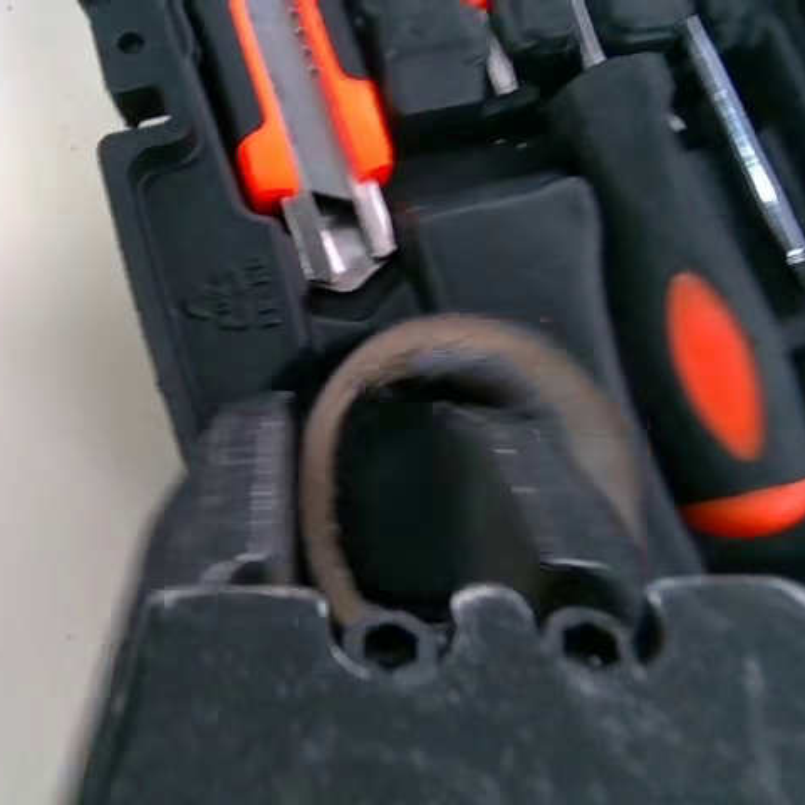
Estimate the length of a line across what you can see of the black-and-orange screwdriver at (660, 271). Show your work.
Real span ≈ 2.3 cm
Edge pixels: (609, 290), (735, 244)
Span in pixels = √((735 - 609)² + (290 - 244)²) = 134 px
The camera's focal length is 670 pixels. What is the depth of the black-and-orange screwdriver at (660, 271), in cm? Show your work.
Distance = focal length · real span / span in pixels = 670 · 2.3 / 134 = 11.5 cm
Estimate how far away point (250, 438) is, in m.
0.07
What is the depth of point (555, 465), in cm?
7.0
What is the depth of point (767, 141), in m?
0.14
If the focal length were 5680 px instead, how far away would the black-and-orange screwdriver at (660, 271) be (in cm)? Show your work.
Distance = focal length · real span / span in pixels = 5680 · 2.3 / 134 = 97.5 cm
